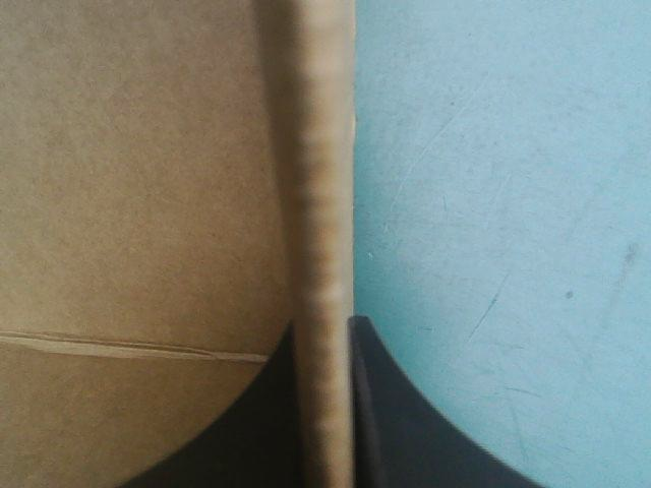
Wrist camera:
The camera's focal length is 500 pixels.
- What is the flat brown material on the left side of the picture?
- Brown cardboard
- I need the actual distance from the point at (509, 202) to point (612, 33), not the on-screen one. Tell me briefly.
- About 107 millimeters, straight-line.
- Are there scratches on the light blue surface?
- Yes, the light blue surface has several scratches on it.
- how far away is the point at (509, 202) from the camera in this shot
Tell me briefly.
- Estimated at 268 millimeters.
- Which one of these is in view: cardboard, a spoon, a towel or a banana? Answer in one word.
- Cardboard
